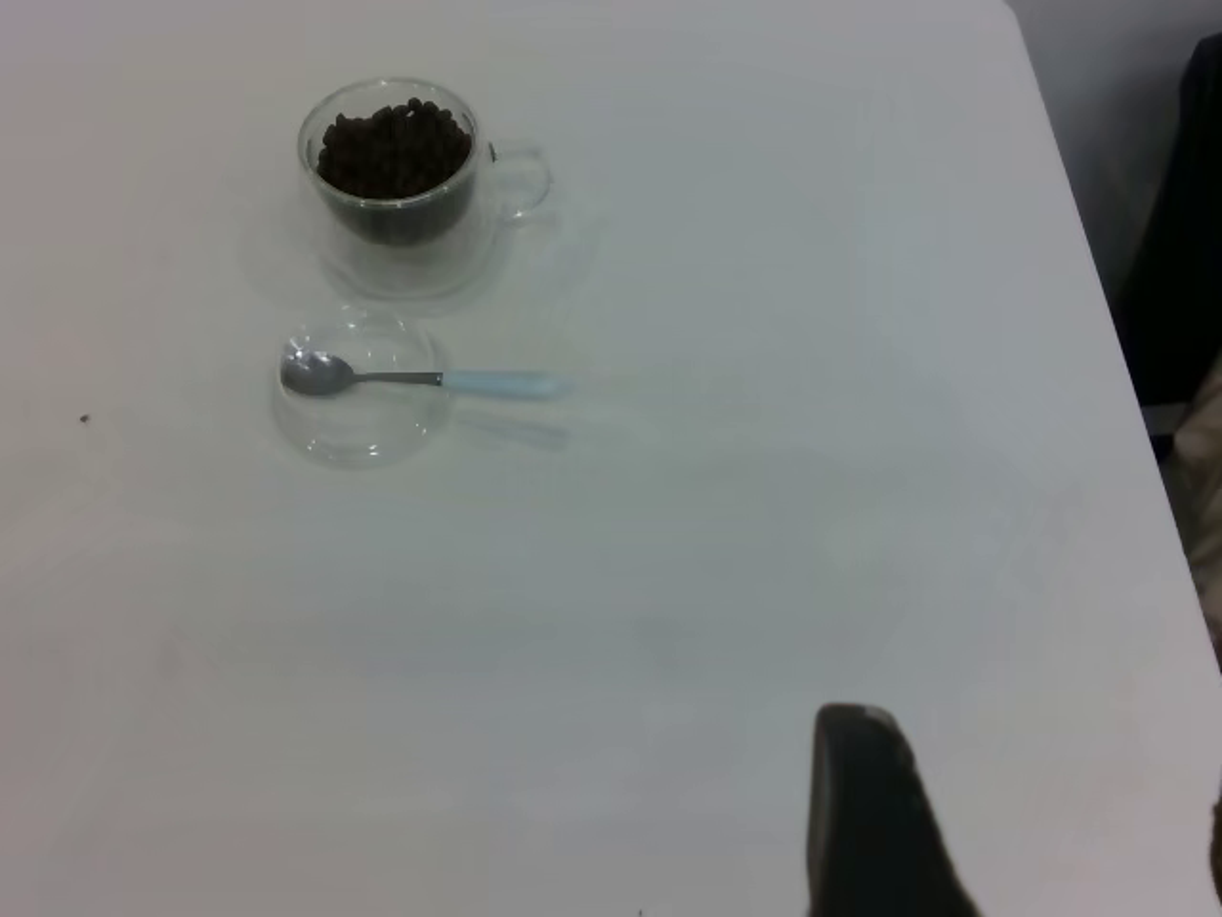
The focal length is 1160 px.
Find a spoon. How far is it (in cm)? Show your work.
Position in the image: (316, 373)
Endpoints: (282, 371), (558, 397)
Span in the image = √((558 − 282)² + (397 − 371)²) = 277 px
Physical span ≈ 13.4 cm
Depth = focal length × physical span / span in the image = 1160 × 13.4 / 277 = 56.1 cm
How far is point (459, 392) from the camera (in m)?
0.569
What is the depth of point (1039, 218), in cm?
63.3
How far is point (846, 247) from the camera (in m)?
0.621
